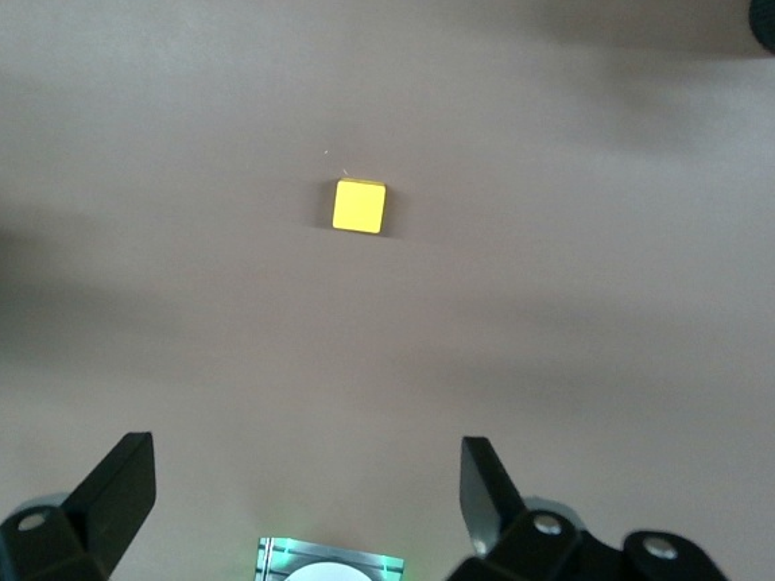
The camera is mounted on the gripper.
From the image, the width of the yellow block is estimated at 50 mm.
